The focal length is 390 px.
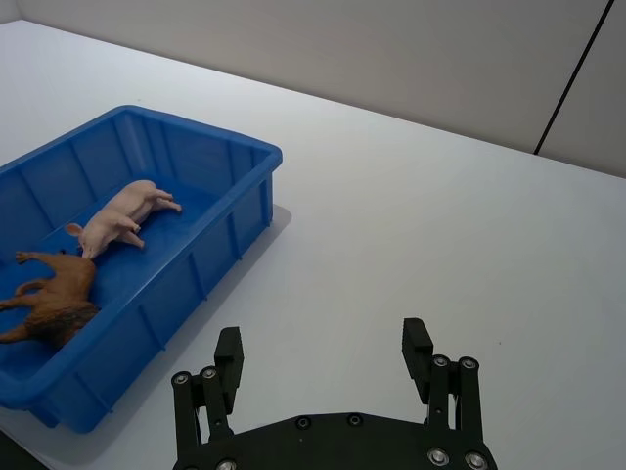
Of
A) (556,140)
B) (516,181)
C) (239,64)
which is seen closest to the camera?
(516,181)

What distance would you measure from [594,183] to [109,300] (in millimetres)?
494

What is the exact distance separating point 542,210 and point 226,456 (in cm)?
38.9

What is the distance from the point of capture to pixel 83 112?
1.638 ft

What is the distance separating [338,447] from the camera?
0.10 meters

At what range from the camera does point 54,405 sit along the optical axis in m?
0.19

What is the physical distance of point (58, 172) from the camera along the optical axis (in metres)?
0.32

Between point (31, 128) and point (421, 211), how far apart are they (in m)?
0.47

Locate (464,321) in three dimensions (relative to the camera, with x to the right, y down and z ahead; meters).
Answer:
(0.114, 0.064, 0.286)

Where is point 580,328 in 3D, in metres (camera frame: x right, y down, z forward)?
(0.200, 0.069, 0.283)

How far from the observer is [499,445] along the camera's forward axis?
0.22m

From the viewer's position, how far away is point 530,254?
33.8 centimetres

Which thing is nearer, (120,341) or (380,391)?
(120,341)

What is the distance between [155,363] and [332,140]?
32.1 cm

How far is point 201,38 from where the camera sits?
0.60 meters

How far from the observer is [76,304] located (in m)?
0.25

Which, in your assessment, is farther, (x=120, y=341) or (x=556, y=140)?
(x=556, y=140)

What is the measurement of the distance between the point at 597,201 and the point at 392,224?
22.5 cm

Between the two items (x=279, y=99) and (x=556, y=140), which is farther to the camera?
(x=279, y=99)

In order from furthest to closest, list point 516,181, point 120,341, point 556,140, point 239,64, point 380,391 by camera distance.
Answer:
point 239,64, point 556,140, point 516,181, point 380,391, point 120,341

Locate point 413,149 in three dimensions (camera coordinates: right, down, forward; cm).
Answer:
(12.2, -10.3, 45.9)

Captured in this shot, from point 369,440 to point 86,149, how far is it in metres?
0.34

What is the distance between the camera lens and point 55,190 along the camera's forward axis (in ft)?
1.05
